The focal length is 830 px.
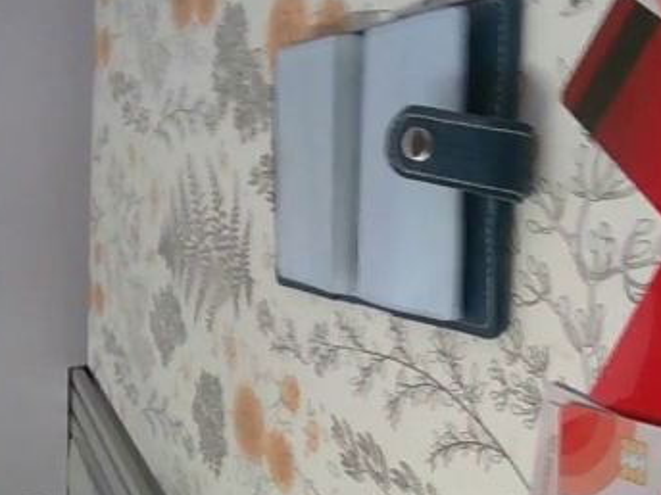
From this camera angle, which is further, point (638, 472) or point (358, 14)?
point (358, 14)

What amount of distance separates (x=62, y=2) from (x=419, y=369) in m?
0.528

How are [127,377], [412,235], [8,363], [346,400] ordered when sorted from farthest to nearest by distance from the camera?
[8,363] > [127,377] > [346,400] > [412,235]

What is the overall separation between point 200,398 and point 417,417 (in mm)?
234

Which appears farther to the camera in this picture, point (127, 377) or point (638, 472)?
point (127, 377)

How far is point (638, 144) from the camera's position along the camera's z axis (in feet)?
0.671

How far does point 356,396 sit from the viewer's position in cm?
33.3

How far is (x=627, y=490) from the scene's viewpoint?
8.07 inches

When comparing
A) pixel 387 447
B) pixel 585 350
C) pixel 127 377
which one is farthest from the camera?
pixel 127 377

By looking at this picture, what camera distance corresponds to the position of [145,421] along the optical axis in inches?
23.83

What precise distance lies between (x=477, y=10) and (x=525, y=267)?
0.255 ft

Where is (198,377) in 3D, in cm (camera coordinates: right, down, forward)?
(-7.9, 7.9, 50.1)

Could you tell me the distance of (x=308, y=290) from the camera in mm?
355

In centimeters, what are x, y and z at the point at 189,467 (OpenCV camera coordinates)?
(-8.9, 14.0, 52.2)

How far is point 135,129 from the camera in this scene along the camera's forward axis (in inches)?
23.31

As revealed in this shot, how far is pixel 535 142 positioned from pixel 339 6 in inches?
5.19

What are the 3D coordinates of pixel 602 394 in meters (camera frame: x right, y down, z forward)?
(0.074, 0.040, 0.215)

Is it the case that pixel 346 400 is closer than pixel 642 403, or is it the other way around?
pixel 642 403

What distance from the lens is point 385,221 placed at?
0.952ft

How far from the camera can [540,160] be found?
0.778ft

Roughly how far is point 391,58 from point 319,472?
0.183m

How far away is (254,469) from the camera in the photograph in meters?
0.429

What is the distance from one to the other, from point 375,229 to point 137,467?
1.386 ft
